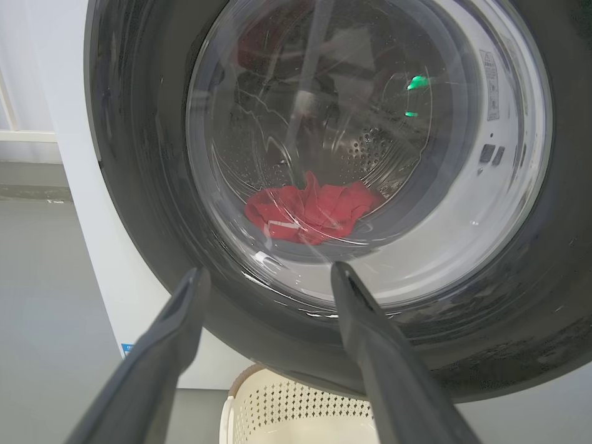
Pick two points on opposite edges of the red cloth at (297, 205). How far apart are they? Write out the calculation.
Physical size ≈ 14.3 cm
Opposite edges: (251, 197), (359, 217)
Apparent size = sqrt((359 - 251)^2 + (217 - 197)^2) = 110 px
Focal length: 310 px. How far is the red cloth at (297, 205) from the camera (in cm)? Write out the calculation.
Depth = focal length * physical size / apparent size = 310 * 14.3 / 110 = 40.3 cm
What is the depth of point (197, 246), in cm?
34.1
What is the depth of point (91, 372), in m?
0.521
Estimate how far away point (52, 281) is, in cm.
70.3
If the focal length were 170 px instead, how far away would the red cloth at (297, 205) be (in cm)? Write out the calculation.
Depth = focal length * physical size / apparent size = 170 * 14.3 / 110 = 22.1 cm
